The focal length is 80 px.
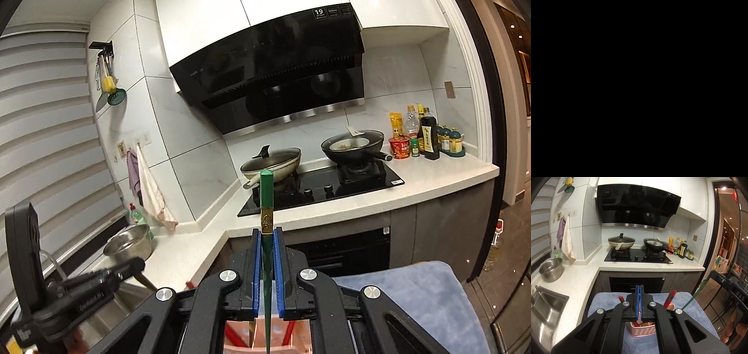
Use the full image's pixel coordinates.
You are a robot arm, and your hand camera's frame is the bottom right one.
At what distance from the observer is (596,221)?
803mm

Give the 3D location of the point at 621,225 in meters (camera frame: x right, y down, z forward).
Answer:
(-0.241, -0.547, 1.029)

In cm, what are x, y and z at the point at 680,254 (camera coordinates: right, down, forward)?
(61.2, -16.1, 113.2)

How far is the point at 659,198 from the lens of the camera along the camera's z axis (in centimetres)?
64.6

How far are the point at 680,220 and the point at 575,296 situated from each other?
162.5 cm

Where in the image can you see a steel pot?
(551, 269)

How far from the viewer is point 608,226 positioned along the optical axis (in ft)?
3.440

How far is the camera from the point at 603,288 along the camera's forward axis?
32.27 inches

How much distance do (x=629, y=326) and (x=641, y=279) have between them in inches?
21.39

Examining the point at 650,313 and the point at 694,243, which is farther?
the point at 694,243

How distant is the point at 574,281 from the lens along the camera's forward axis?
45.5 centimetres

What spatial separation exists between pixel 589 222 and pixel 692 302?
110.0cm

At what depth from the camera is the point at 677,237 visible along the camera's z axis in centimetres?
121.6

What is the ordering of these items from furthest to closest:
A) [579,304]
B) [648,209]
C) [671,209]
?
[648,209] → [671,209] → [579,304]

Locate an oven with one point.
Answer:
[636, 283]

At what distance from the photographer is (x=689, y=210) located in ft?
2.314

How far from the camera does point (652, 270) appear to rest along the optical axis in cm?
78.7

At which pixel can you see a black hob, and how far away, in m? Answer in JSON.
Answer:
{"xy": [638, 257], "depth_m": 0.870}

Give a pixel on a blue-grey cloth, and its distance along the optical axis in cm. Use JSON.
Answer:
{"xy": [607, 303], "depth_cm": 43.1}

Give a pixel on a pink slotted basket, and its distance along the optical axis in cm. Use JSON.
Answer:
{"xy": [643, 330], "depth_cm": 23.7}

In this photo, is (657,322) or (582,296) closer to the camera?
(657,322)

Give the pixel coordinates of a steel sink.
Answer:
(545,313)

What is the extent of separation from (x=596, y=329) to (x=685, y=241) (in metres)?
1.298
